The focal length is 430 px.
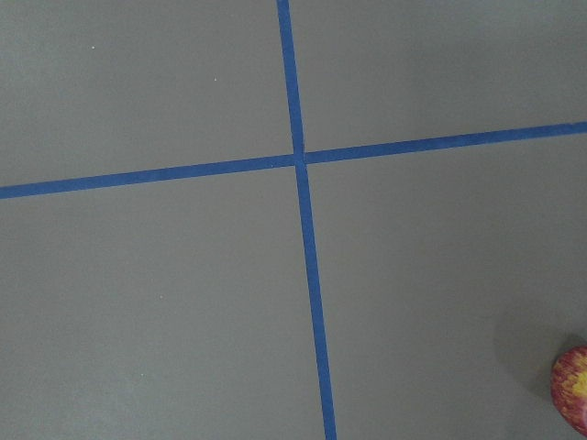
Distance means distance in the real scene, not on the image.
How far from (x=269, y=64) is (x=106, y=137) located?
145mm

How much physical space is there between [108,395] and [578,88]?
467 millimetres

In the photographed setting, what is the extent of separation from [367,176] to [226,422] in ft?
0.78

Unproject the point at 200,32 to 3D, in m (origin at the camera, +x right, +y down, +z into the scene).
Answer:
(-0.075, -0.154, 0.344)

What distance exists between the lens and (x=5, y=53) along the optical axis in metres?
0.34

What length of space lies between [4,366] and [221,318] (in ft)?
0.61

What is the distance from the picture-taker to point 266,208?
0.35m

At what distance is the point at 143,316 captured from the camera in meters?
0.35

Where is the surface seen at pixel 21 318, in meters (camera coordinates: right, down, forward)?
(-0.226, 0.080, 0.353)

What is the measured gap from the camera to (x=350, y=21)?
0.35m

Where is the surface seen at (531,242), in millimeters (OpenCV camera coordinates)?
(199, 17, 357)

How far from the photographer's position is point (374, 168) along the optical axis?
0.35 metres

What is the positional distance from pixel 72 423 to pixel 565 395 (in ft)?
1.30

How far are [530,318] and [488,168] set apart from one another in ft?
0.43

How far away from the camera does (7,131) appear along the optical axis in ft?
1.13

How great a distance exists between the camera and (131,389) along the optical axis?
1.171ft

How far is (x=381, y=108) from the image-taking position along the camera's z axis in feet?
1.15

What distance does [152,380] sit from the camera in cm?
35.7
